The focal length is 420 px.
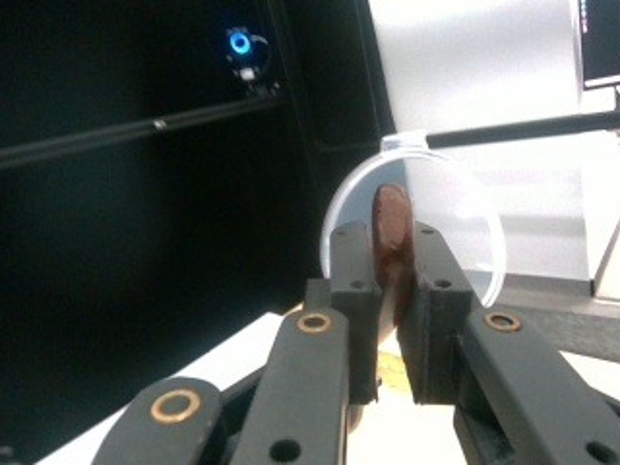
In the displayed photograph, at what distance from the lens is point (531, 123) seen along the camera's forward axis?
103.1 centimetres

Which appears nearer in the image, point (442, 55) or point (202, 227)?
point (202, 227)

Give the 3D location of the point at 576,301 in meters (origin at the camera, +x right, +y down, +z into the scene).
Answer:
(1.090, 0.282, 1.632)

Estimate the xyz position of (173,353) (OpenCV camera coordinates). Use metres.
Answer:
(-0.417, 0.373, 1.332)

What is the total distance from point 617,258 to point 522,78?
3.331 ft

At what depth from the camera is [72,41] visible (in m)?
1.095

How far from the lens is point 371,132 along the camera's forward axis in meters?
1.533

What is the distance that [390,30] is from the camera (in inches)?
65.55

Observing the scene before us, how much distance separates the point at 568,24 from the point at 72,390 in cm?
185.0

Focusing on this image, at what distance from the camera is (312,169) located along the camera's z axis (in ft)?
5.152

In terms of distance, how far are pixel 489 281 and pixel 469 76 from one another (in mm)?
1530

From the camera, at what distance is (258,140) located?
149.2cm

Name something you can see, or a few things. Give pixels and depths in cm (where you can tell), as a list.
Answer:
- round clear lid (477, 233)
- spoon (394, 227): 9.0 cm

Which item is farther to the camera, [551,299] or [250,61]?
[551,299]

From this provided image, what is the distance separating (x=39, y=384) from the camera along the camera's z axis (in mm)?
1088

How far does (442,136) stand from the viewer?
3.971 feet

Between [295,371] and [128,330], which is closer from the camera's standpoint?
[295,371]

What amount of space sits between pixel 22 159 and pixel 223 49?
2.235ft
